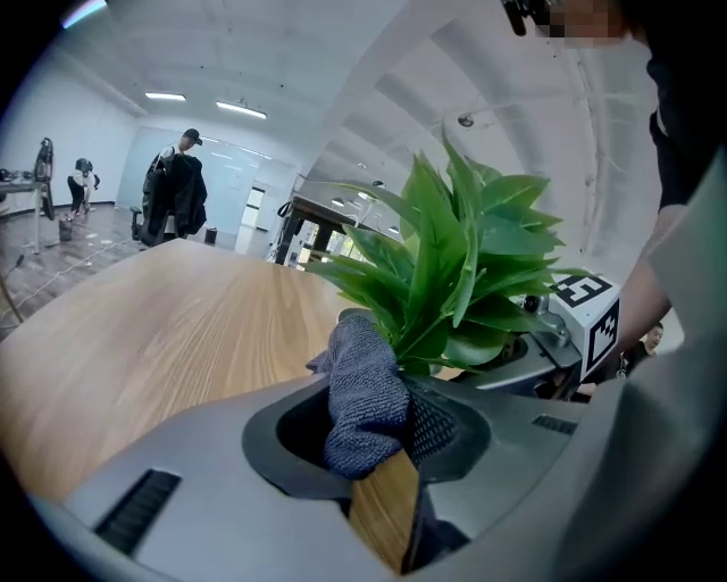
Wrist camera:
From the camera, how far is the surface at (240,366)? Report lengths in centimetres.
The depth is 16.1 centimeters.
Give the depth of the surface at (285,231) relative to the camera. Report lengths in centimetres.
It's 68.3 centimeters away.
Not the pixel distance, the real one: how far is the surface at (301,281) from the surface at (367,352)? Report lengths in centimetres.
Roughly 51.2 centimeters in a straight line.
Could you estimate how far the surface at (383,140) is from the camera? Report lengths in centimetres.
Estimated at 315.9 centimeters.
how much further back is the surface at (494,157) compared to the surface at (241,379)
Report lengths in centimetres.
About 220.1 centimeters.
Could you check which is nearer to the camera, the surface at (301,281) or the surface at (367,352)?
The surface at (367,352), I think.
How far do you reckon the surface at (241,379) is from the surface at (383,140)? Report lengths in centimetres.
I get 465.4 centimeters.
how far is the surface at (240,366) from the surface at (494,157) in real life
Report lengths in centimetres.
Roughly 437.9 centimeters in a straight line.
